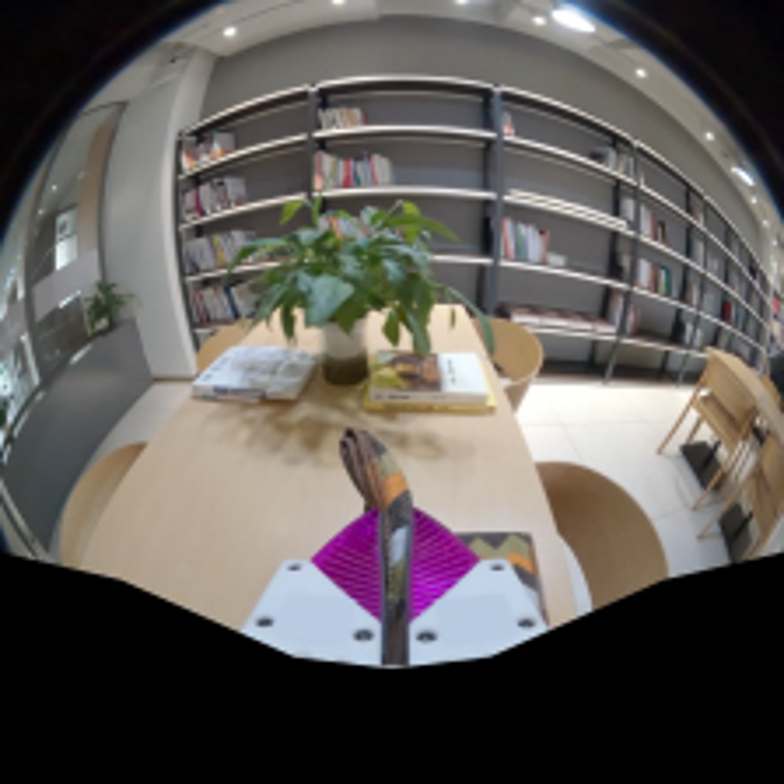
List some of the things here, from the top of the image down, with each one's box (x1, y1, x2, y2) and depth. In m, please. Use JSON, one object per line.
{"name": "green potted plant", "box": [228, 196, 494, 385], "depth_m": 0.357}
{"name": "wooden chair", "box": [486, 318, 542, 410], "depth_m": 0.918}
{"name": "wooden chair", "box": [196, 322, 248, 374], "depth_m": 0.915}
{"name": "white book", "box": [192, 346, 318, 402], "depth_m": 0.591}
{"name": "white book", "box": [368, 350, 490, 406], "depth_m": 0.560}
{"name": "wooden chair", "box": [536, 462, 668, 609], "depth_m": 0.335}

